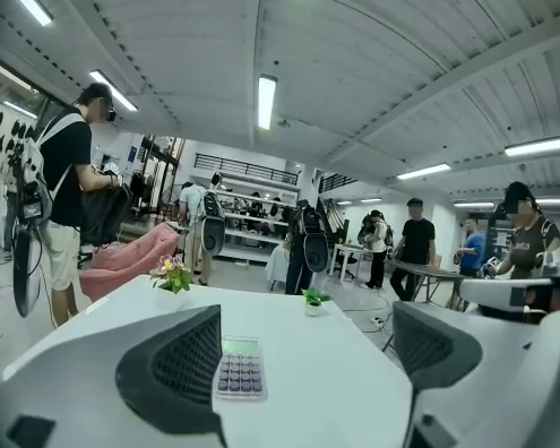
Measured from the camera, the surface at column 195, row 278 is 2.4 metres away.
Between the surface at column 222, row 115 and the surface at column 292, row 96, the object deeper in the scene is the surface at column 222, row 115.
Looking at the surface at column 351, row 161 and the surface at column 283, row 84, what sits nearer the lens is the surface at column 283, row 84.
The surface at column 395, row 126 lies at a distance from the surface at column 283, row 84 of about 1.8 metres.
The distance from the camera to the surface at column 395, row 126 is 2.1 metres.
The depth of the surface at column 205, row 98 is 2.6 metres.
